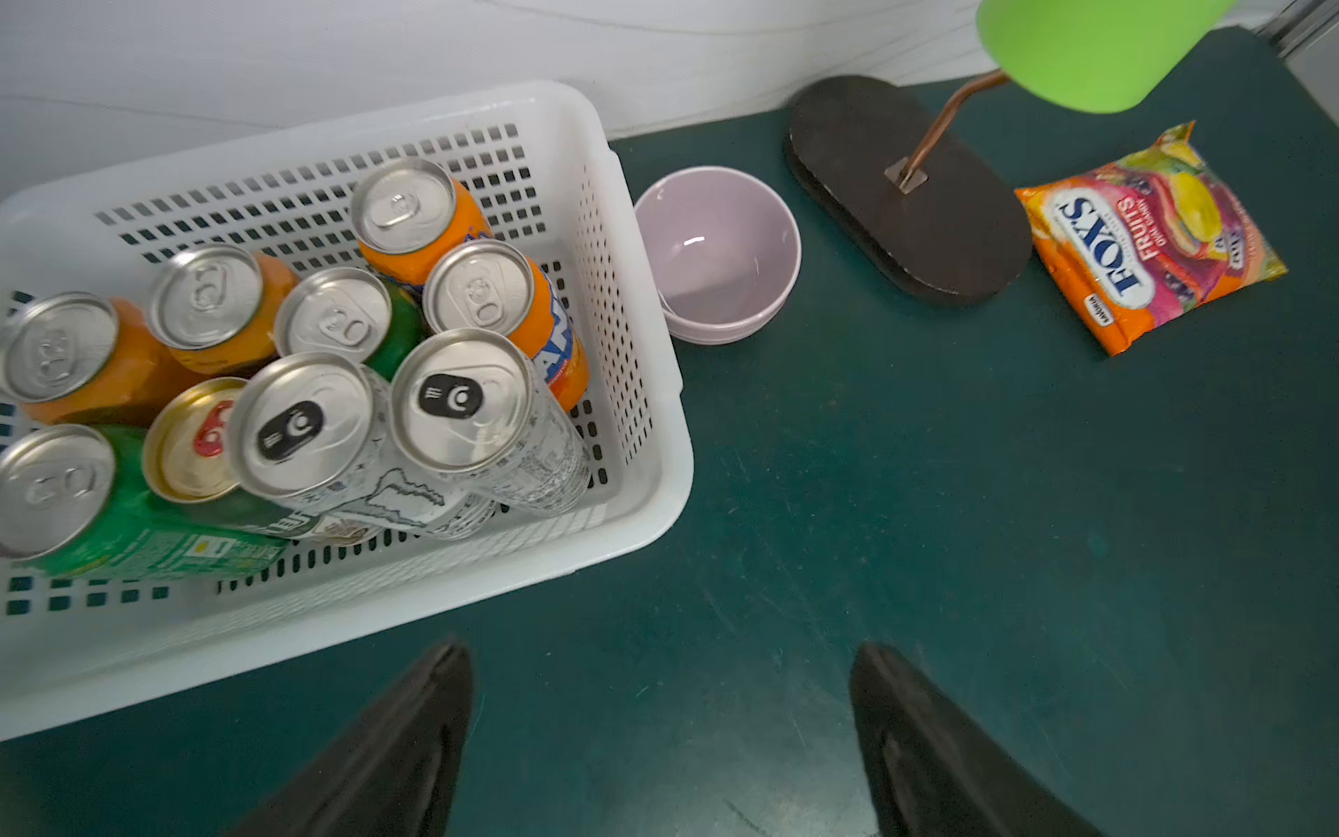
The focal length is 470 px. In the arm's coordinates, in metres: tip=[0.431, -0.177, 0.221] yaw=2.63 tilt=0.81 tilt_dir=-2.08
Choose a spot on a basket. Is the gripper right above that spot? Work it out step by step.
Basket: pixel (104, 646)
Where the gripper would land: (663, 612)
Gap right in the picture ≈ -0.296 m
Gap up in the picture ≈ -0.014 m
Picture right, in the arm's axes = (cos(yaw), sin(yaw)) = (cos(2.63), sin(2.63)) = (-0.872, 0.490)
Picture up, in the arm's axes = (-sin(yaw), cos(yaw)) = (-0.490, -0.872)
Move = gap right * picture right + gap up * picture up = -0.296 * (-0.872, 0.490) + (-0.014) * (-0.490, -0.872) = (0.265, -0.133) m
Target = tip + move = (0.431, -0.177) + (0.265, -0.133) = (0.696, -0.310) m
Length of the move = sqrt(0.265^2 + (-0.133)^2) = 0.297 m
Lined up (within 0.02 m)? 0.297 >= 0.02, so no
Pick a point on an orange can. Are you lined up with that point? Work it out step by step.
Orange can: pixel (220, 289)
Where the gripper would land: (663, 612)
Gap right in the picture ≈ -0.217 m
Gap up in the picture ≈ 0.144 m
Picture right, in the arm's axes = (cos(yaw), sin(yaw)) = (cos(2.63), sin(2.63)) = (-0.872, 0.490)
Picture up, in the arm's axes = (-sin(yaw), cos(yaw)) = (-0.490, -0.872)
Move = gap right * picture right + gap up * picture up = -0.217 * (-0.872, 0.490) + 0.144 * (-0.490, -0.872) = (0.119, -0.232) m
Target = tip + move = (0.431, -0.177) + (0.119, -0.232) = (0.550, -0.409) m
Length of the move = sqrt(0.119^2 + (-0.232)^2) = 0.261 m
Lined up (within 0.02 m)? 0.261 >= 0.02, so no
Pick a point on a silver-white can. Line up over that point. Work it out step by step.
Silver-white can: pixel (481, 425)
Where the gripper would land: (663, 612)
Gap right in the picture ≈ -0.068 m
Gap up in the picture ≈ 0.068 m
Picture right, in the arm's axes = (cos(yaw), sin(yaw)) = (cos(2.63), sin(2.63)) = (-0.872, 0.490)
Picture up, in the arm's axes = (-sin(yaw), cos(yaw)) = (-0.490, -0.872)
Move = gap right * picture right + gap up * picture up = -0.068 * (-0.872, 0.490) + 0.068 * (-0.490, -0.872) = (0.026, -0.093) m
Target = tip + move = (0.431, -0.177) + (0.026, -0.093) = (0.457, -0.270) m
Length of the move = sqrt(0.026^2 + (-0.093)^2) = 0.097 m
Lined up before the move (within 0.02 m)? 0.097 >= 0.02, so no
